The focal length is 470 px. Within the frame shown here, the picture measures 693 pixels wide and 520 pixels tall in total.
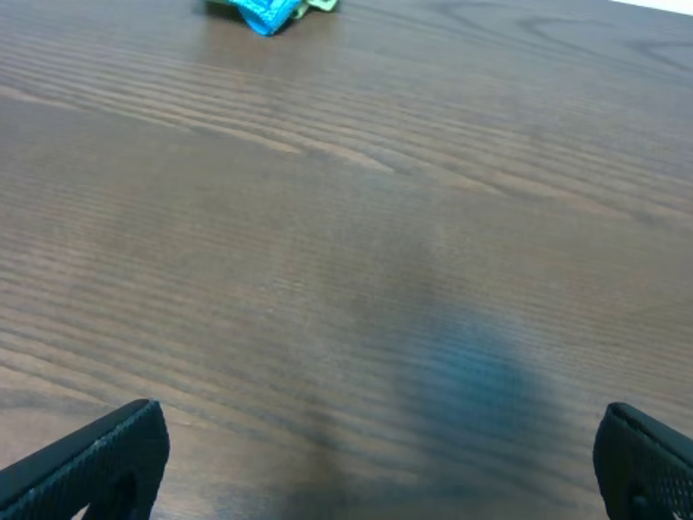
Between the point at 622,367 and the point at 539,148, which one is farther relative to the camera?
the point at 539,148

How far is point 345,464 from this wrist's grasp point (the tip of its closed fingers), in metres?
0.111

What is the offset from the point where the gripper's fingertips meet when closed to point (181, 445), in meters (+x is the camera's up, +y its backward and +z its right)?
(-0.042, -0.101, -0.073)

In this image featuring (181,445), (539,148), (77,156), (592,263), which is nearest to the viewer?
(181,445)

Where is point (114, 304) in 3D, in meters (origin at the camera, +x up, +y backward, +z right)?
(-0.021, -0.235, -0.112)

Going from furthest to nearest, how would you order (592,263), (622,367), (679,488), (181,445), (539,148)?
1. (539,148)
2. (592,263)
3. (622,367)
4. (181,445)
5. (679,488)

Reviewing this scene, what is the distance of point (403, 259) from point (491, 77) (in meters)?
0.212

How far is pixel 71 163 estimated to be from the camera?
29.3 centimetres

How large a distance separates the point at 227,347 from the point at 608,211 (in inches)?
9.69

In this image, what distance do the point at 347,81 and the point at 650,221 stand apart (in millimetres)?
237

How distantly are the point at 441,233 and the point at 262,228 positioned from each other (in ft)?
0.338

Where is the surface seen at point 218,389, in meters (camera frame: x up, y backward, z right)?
(-0.057, -0.211, -0.056)

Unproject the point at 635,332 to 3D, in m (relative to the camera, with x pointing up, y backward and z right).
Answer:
(-0.039, -0.238, 0.154)

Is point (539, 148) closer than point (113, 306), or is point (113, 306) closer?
point (113, 306)

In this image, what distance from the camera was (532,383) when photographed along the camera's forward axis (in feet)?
0.716

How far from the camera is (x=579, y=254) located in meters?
0.269

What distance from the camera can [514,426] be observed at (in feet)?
0.673

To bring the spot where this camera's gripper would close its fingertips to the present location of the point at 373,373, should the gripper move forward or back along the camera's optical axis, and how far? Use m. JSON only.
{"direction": "forward", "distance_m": 0.123}

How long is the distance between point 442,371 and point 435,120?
0.644 feet

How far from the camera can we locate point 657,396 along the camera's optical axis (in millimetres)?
216

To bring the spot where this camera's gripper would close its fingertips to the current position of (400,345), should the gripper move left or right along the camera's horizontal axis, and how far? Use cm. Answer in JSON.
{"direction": "right", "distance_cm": 2.1}

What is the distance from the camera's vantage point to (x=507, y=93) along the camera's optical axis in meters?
0.368

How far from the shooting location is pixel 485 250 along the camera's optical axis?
0.267 metres

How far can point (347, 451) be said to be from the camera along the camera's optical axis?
0.645 feet

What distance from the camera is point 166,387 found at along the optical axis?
210 millimetres

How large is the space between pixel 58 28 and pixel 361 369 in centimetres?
37.0
